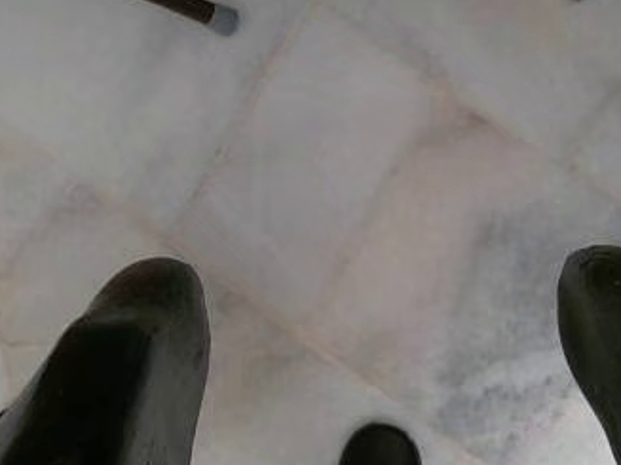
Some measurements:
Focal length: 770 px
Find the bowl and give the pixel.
This photo doesn't show any bowl.
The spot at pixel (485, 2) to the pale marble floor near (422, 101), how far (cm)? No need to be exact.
Roughly 11 centimeters
